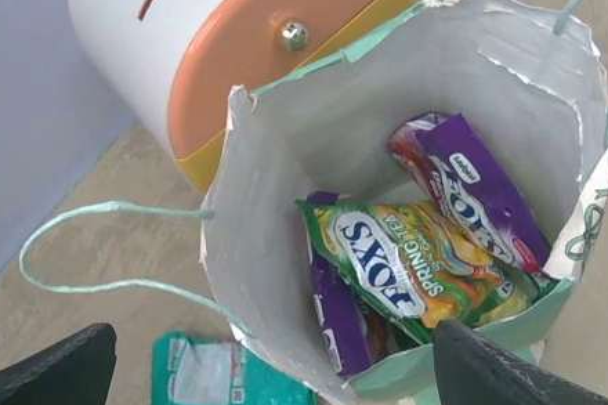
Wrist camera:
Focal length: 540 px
The lateral correction needed for the bag @ column 484, row 55 is to the right.
Along the gripper's pointing direction, the purple packet @ column 438, row 148 lies ahead of the fingertips by 17.4 centimetres.
To line up with the purple packet @ column 438, row 148, the gripper must shift right.
The distance from the camera to the bag @ column 484, row 55 is 31.1 centimetres.
